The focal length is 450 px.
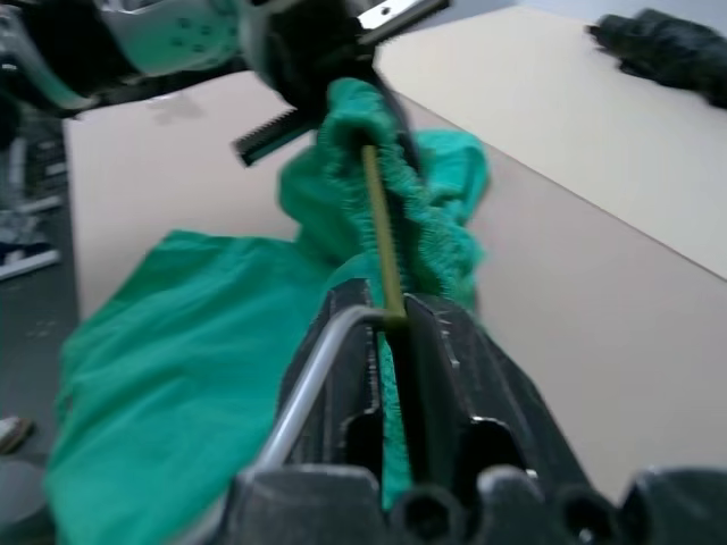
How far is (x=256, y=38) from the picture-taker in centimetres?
21.4

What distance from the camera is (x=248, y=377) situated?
0.255 m

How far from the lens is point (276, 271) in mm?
308

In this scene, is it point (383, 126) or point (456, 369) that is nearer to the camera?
point (456, 369)

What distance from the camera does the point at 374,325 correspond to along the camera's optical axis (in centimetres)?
7.9

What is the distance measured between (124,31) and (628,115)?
18.72 inches

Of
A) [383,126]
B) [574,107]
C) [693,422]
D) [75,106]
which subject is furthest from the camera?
[574,107]

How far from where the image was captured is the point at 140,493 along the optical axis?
20.6 cm

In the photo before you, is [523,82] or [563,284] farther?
[523,82]

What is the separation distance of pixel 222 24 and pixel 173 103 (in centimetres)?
38.5

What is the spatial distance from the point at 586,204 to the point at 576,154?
85 millimetres

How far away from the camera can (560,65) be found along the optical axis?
59.4 cm

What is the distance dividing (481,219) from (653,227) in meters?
0.126

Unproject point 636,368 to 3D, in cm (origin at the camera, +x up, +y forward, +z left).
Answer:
(-5.6, 24.6, -15.3)

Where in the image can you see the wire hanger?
(379, 234)

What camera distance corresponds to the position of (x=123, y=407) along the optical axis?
243 mm

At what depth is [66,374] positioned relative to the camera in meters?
0.267

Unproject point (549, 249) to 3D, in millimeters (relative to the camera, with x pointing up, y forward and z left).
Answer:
(13, 324, -138)
